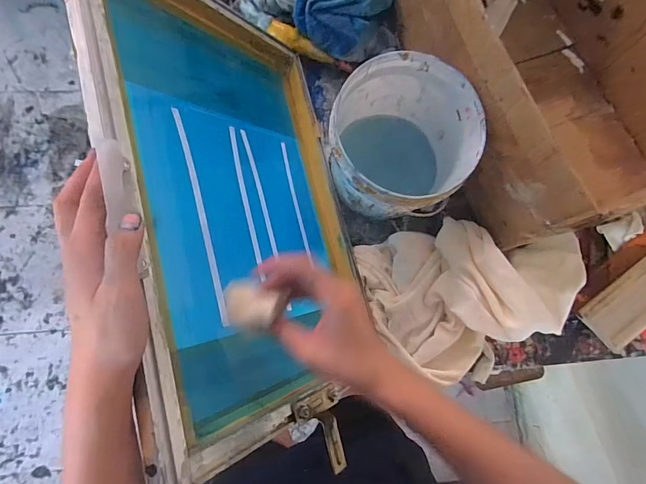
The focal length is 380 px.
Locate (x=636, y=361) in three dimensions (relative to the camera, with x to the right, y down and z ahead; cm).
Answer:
(78.8, 30.0, 92.9)

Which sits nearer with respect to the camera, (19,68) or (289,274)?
(289,274)

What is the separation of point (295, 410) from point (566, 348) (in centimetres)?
53.4

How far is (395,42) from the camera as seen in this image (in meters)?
0.761

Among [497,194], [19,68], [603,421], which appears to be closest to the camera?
[497,194]

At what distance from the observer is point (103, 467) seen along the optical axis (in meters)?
0.290

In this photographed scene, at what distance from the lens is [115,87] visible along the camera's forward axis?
1.276 ft

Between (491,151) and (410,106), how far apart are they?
0.552 feet

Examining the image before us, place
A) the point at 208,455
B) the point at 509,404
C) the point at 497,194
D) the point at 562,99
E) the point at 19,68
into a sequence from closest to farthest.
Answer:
the point at 208,455, the point at 497,194, the point at 562,99, the point at 509,404, the point at 19,68

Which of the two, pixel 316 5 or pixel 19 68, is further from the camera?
pixel 19 68

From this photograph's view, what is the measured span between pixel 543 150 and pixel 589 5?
1.553ft

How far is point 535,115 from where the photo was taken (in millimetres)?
459

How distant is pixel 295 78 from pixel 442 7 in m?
0.275

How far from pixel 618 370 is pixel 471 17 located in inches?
38.64

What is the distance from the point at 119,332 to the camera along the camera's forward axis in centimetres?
28.8

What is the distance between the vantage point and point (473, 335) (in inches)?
25.06

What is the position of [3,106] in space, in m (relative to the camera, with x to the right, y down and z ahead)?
(-1.331, -0.566, 1.634)

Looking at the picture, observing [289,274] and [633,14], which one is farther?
[633,14]

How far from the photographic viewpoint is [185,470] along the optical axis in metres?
0.324

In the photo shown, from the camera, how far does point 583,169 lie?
0.717 metres

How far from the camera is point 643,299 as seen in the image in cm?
65.4

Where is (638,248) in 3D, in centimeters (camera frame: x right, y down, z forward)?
(57.1, 1.1, 66.8)

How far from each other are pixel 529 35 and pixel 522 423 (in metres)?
1.375
